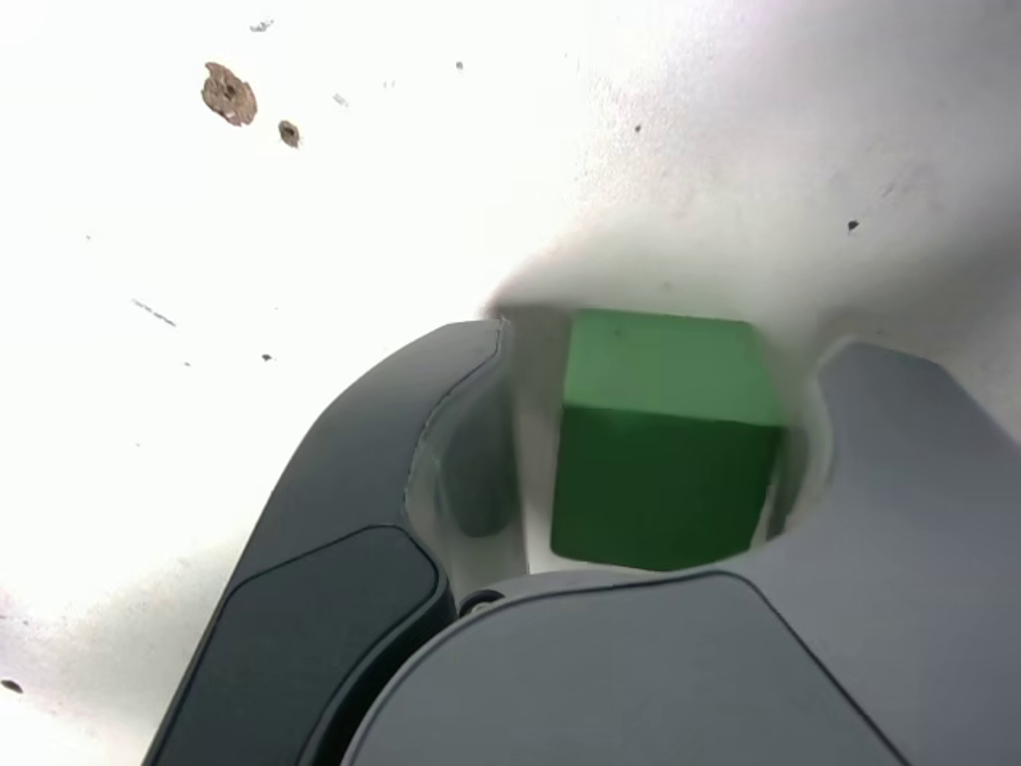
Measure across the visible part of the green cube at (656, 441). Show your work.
Actual size ≈ 4.0 cm
Opposite edges: (560, 433), (781, 452)
Apparent size = √((781 − 560)² + (452 − 433)²) = 222 px
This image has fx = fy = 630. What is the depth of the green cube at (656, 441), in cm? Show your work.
Distance = focal length × actual size ÷ apparent size = 630 × 4.0 ÷ 222 = 11.4 cm
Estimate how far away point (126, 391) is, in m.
0.183
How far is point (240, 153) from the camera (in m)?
0.138
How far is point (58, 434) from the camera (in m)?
0.198
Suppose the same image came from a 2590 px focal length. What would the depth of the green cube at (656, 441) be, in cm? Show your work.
Distance = focal length × actual size ÷ apparent size = 2590 × 4.0 ÷ 222 = 46.7 cm
